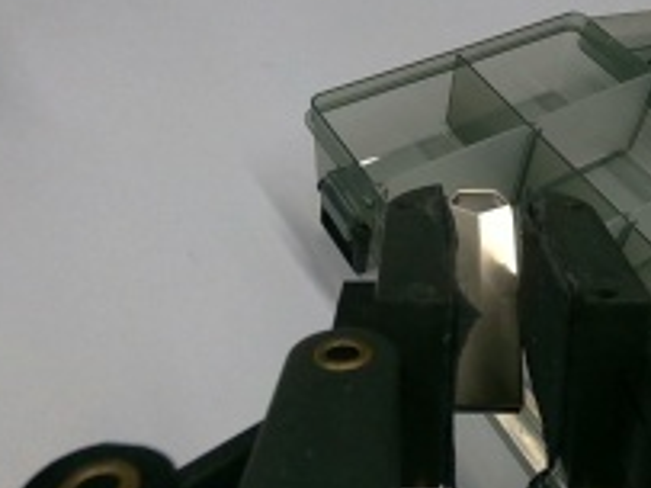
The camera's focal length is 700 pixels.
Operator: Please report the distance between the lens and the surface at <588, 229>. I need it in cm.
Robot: That's 8.6cm.
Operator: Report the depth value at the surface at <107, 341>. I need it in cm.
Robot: I'd say 23.6cm.
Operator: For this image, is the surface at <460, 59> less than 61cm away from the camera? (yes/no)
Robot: Yes
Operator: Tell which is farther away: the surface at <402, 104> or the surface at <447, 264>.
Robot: Farther: the surface at <402, 104>
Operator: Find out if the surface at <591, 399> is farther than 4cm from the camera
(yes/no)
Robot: Yes
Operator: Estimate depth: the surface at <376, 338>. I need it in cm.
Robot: It's 7.4cm away.
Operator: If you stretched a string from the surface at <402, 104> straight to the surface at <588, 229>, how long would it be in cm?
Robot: About 18.9cm, straight-line.
